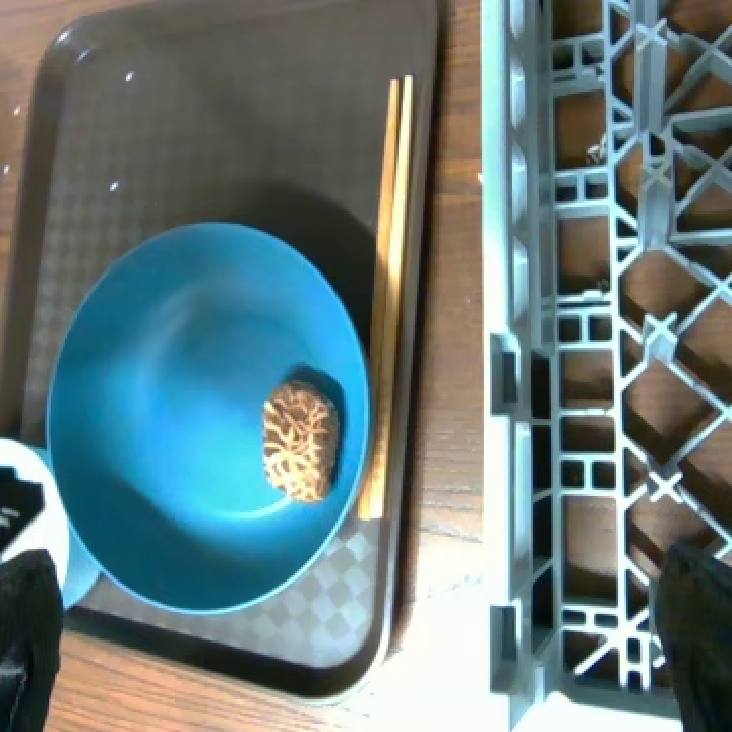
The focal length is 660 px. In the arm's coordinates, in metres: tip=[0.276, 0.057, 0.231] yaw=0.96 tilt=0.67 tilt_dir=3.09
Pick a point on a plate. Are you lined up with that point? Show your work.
Plate: at (177, 440)
Where the gripper would land if lowered vertically: (540, 508)
Offset right in the image ≈ -0.223 m
Offset up in the image ≈ 0.027 m
Image right, in the arm's axes = (cos(yaw), sin(yaw)) = (cos(0.96), sin(0.96)) = (0.574, 0.819)
Image up, in the arm's axes = (-sin(yaw), cos(yaw)) = (-0.819, 0.574)
Move = offset right × image right + offset up × image up = -0.223 × (0.574, 0.819) + 0.027 × (-0.819, 0.574) = (-0.150, -0.167) m
Goal = tip + move = (0.276, 0.057) + (-0.150, -0.167) = (0.126, -0.110) m
Length of the move = √((-0.150)² + (-0.167)²) = 0.224 m
Lined up (within 0.02 m)? 0.224 ≥ 0.02, so no
